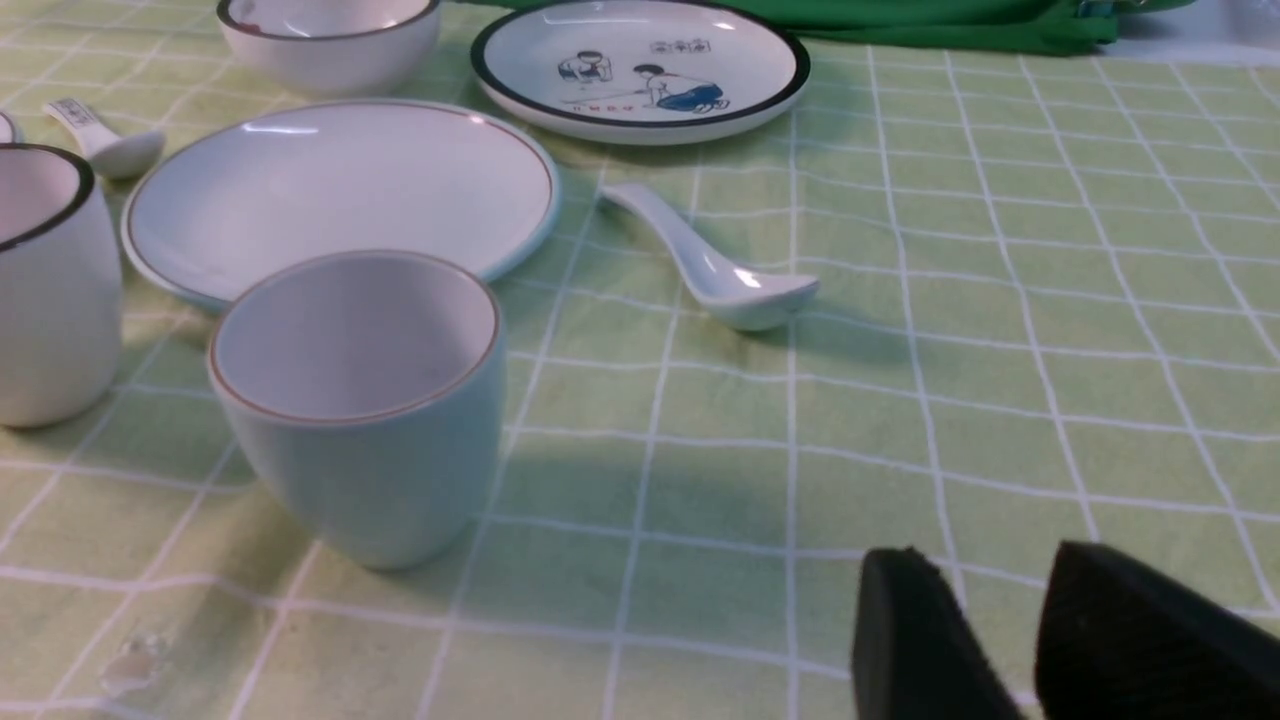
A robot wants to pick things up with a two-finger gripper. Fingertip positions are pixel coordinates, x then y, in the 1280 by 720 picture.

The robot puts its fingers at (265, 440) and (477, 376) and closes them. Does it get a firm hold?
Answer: No

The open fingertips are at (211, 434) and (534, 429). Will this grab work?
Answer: Yes

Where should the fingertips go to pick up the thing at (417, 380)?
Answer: [[203, 446], [534, 377]]

